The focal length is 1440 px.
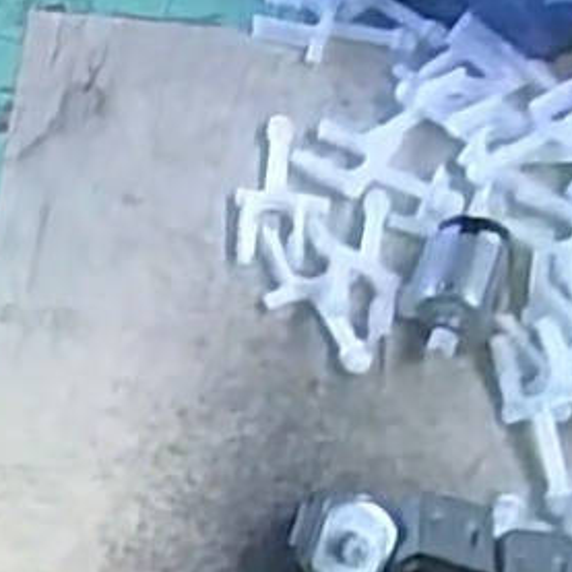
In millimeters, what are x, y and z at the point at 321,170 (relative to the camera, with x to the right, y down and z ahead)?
(8, -28, 345)

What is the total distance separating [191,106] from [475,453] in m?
0.112

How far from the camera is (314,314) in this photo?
32.3 cm

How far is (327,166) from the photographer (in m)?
0.345

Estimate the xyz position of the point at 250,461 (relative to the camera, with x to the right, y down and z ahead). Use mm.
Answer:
(-7, 37, 305)

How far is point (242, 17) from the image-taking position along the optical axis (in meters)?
0.375

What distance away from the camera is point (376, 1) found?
0.377 meters

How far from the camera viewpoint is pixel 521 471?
31.2 cm

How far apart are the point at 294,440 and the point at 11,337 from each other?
66 millimetres

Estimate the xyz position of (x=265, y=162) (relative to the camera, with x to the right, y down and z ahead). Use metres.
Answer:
(-0.005, -0.030, 0.347)

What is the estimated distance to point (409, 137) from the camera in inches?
13.77

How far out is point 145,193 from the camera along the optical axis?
0.340 m

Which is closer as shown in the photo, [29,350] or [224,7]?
[29,350]

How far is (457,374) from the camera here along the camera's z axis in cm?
31.9

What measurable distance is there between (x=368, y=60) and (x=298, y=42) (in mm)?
19

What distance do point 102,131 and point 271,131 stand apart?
0.042 m

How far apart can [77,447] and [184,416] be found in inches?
0.96

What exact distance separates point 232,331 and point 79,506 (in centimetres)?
5.4

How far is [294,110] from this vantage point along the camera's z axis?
1.168 ft
